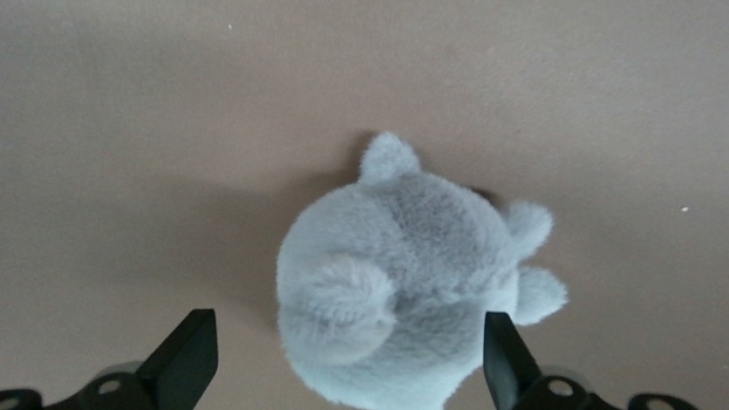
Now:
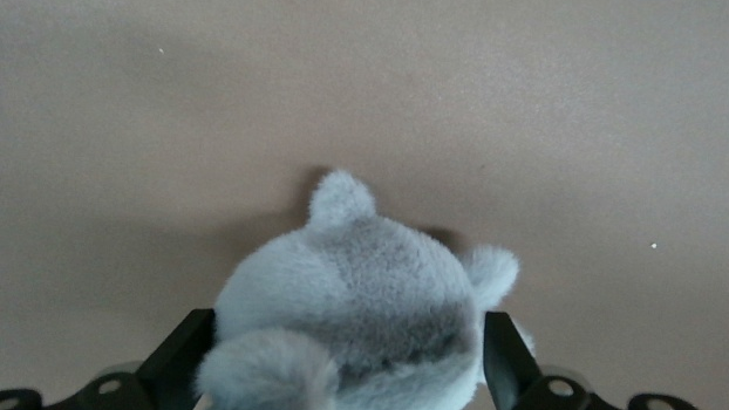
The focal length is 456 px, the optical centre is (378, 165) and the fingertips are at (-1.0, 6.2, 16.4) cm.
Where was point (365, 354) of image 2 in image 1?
[417, 282]
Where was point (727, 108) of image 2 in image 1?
out of view
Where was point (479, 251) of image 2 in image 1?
[516, 205]
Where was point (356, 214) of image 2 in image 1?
[404, 171]
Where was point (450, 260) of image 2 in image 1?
[490, 210]
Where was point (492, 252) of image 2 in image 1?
[528, 206]
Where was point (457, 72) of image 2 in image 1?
[494, 42]
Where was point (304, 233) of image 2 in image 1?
[357, 186]
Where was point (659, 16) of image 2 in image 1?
out of view
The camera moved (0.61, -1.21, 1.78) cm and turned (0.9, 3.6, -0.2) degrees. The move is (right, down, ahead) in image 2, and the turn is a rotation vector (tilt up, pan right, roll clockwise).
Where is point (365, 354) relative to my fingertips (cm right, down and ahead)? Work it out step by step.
Match in image 1: (417, 282)
Lens distortion: small
Corrected for the turn = (417, 282) rotated by (-0.9, -3.6, 0.2) degrees = (388, 289)
Shift in y = 289 - 354 = -65 px
Pixels from centre = 289 - 165 = 124 px
Depth = (focal length · move down - pixels from centre · move ahead) / shift = (456 · (-1.21) - 124 · 1.78) / (-65) = (-551.76 - 220.72) / (-65) = -772.48 / (-65) = 11.9 cm
Right of the camera = (x - centre x) · depth / focal length = (365 - 378) · 11.9 / 456 = -0.3 cm
Down from the camera = (y - centre y) · depth / focal length = (354 - 165) · 11.9 / 456 = 4.9 cm
From the fingertips = (right, down, depth) - fingertips = (-0.3, 4.9, 11.9) - (-1.0, 6.2, 16.4) = (0.7, -1.3, -4.5) cm
Between the fingers? maybe
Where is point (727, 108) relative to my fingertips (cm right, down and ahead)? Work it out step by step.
Match in image 1: out of view, so can't triangulate
Estimated depth ≈ 20.5 cm
Right of the camera ≈ 15.9 cm
Down from the camera ≈ -2.6 cm
From the fingertips = (right, down, depth) - fingertips = (15.9, -2.6, 20.5) - (-1.0, 6.2, 16.4) = (16.9, -8.8, 4.1) cm
Between the fingers? no
